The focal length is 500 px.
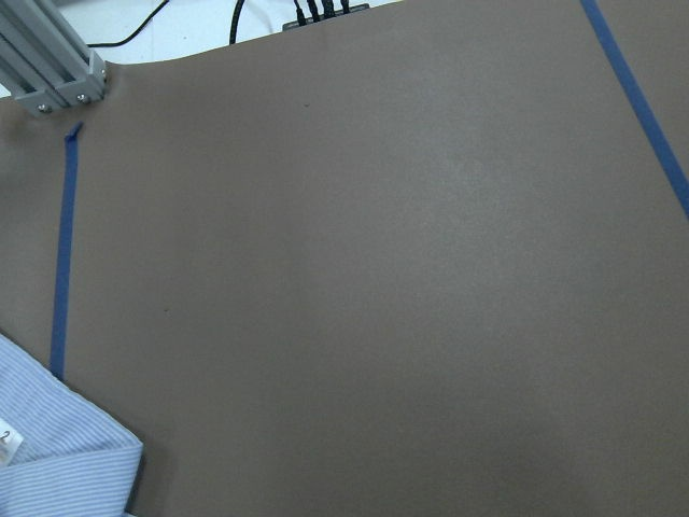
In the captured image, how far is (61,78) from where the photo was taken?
14.53 inches

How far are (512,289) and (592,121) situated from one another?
0.422ft

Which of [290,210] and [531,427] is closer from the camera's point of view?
[531,427]

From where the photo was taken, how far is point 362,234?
317 mm

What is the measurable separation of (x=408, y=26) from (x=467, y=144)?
0.117 meters

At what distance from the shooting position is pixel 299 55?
1.264 ft

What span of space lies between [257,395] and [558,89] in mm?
278

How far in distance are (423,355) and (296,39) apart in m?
0.266

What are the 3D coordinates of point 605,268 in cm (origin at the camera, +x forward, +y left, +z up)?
(28.4, -14.8, -0.7)

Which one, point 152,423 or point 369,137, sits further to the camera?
point 369,137

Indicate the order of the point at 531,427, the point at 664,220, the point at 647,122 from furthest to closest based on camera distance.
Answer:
1. the point at 647,122
2. the point at 664,220
3. the point at 531,427

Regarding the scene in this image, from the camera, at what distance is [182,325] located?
1.024 feet

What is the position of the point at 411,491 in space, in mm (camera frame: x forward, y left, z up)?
(254, -34, -120)

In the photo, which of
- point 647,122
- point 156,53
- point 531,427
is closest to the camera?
point 531,427

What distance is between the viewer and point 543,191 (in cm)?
30.9

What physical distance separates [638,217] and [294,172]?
217mm

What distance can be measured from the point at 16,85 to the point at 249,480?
1.077ft

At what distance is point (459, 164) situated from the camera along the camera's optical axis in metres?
0.326

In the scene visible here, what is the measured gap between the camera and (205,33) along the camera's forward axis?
56.1cm

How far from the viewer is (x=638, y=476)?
24.2cm

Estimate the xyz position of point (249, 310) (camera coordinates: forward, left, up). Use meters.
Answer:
(0.308, 0.060, -0.033)

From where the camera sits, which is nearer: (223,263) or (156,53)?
(223,263)

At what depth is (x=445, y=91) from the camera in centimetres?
35.1
